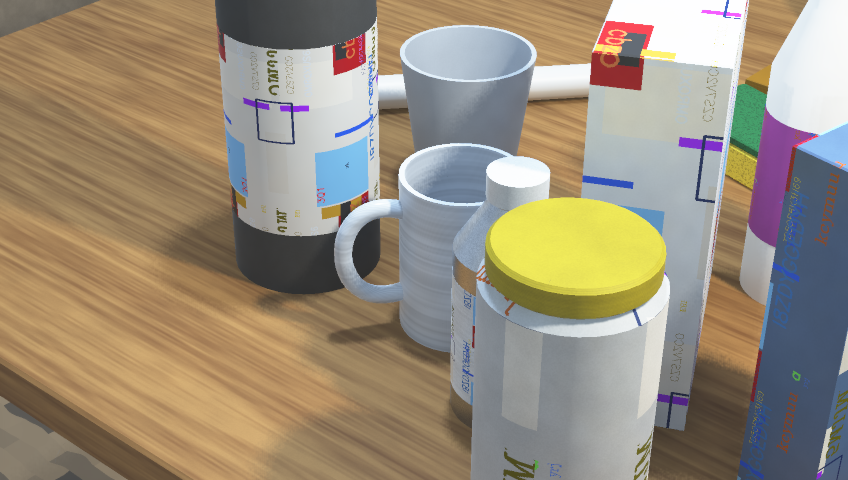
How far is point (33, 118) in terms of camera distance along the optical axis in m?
0.99

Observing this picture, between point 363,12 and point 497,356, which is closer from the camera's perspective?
point 497,356

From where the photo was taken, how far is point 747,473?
65.0 centimetres

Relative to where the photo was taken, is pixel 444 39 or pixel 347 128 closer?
pixel 347 128

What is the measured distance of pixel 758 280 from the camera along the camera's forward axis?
2.584 feet

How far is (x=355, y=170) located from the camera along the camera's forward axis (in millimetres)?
770

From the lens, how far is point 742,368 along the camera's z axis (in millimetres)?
740

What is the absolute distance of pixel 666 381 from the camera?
0.68 m

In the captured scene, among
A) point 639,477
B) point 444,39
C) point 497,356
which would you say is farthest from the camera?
point 444,39

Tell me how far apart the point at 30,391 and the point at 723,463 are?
0.36 m

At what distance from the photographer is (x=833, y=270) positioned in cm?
56.6

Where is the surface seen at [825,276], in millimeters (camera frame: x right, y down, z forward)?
(167, 15, 570)

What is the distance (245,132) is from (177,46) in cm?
36.9

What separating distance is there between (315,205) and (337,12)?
114mm

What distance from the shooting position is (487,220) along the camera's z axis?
647 millimetres

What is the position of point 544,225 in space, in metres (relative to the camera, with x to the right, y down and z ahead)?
(0.051, -0.006, 0.583)

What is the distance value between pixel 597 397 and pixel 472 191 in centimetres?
22.9
